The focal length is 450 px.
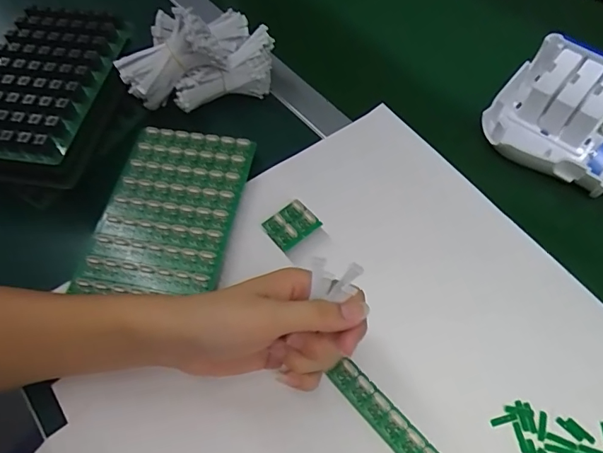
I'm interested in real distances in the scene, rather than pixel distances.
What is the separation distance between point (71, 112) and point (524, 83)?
469 millimetres

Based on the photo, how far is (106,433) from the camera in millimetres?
343

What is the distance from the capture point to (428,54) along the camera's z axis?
4.515 ft

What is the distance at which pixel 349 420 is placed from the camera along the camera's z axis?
1.108ft

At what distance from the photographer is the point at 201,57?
0.448 metres

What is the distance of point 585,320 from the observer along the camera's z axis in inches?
14.61

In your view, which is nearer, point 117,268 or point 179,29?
point 117,268

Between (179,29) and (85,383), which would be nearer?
(85,383)

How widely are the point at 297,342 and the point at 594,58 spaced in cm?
40.9

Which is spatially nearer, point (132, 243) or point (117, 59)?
point (132, 243)

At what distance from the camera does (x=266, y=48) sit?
1.570 ft

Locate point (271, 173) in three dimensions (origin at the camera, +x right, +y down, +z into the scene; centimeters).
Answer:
(-3.0, -5.3, 45.7)

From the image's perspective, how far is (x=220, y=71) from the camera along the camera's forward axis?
0.468 m

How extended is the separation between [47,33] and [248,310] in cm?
36.9

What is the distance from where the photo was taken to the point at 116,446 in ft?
1.119

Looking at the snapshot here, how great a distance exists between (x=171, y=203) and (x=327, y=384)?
0.212 metres

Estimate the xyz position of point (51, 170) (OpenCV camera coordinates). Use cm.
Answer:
(-22.3, -5.0, 39.9)

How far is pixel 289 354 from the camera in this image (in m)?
0.306

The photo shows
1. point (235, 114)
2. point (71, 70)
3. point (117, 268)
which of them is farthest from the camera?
point (235, 114)

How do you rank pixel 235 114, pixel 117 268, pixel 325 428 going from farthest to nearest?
pixel 235 114
pixel 117 268
pixel 325 428

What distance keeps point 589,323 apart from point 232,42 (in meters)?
0.436

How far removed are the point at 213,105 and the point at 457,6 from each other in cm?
95.7

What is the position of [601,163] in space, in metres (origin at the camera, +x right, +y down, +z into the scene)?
(0.293, -0.062, 0.450)
